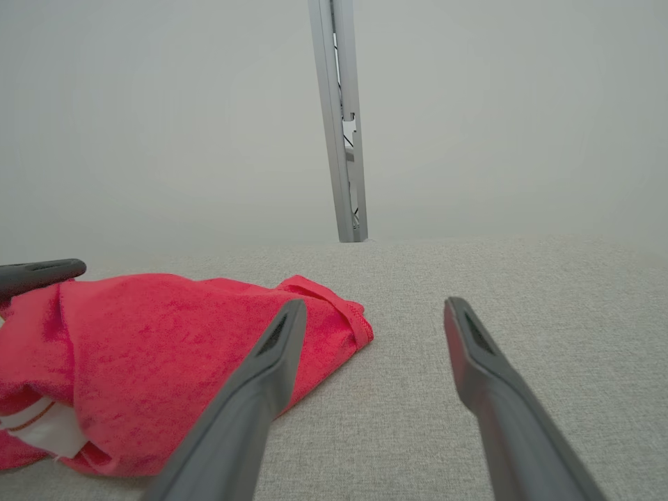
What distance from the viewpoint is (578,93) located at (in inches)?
23.75

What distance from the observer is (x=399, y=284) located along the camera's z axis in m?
0.35

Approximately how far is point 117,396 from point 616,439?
10.75 inches

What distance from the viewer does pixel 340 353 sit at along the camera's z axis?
243mm

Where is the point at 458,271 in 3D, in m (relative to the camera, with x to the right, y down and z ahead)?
(0.136, 0.023, 0.364)

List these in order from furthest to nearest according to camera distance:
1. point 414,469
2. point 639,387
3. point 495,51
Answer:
point 495,51 > point 639,387 > point 414,469

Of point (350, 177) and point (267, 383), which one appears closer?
point (267, 383)

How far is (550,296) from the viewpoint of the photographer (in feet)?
0.99

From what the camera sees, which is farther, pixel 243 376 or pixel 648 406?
pixel 648 406

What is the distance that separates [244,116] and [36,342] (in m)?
0.62

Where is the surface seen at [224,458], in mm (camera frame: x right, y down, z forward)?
(-20, 37, 60)

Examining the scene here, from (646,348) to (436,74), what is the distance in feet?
1.87

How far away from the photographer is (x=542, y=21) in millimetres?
571

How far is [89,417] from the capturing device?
0.540 feet

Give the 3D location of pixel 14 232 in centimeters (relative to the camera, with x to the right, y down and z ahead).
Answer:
(-77.1, -4.2, 89.0)

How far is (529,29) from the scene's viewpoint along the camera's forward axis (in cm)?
57.9

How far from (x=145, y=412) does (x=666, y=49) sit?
2.908ft

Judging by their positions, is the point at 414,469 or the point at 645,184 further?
the point at 645,184

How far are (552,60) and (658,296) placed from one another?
19.44 inches

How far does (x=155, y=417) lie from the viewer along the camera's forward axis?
0.18m

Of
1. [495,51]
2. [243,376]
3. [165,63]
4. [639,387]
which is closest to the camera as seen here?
[243,376]

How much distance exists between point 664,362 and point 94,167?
98.3 cm

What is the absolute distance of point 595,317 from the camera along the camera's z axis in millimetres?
268
